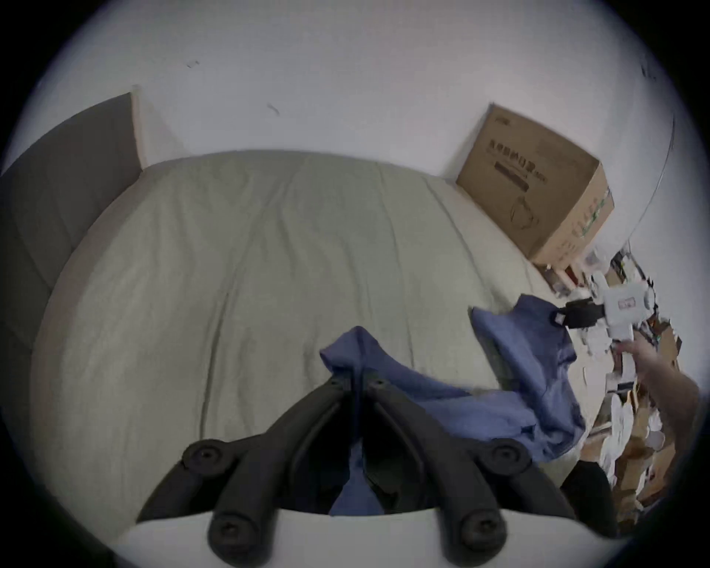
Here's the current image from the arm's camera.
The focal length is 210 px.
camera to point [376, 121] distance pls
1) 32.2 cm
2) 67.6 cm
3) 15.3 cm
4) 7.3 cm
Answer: 2) 67.6 cm
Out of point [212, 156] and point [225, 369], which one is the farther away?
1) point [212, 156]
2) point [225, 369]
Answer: 1) point [212, 156]
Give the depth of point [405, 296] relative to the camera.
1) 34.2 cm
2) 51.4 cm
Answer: 1) 34.2 cm
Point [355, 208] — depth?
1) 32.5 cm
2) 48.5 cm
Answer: 2) 48.5 cm
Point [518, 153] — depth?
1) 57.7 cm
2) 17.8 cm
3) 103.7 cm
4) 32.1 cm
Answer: 1) 57.7 cm
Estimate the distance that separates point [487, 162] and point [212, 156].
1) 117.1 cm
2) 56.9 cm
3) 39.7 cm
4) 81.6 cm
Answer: 1) 117.1 cm
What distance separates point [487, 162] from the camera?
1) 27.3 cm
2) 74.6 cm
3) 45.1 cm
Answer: 2) 74.6 cm
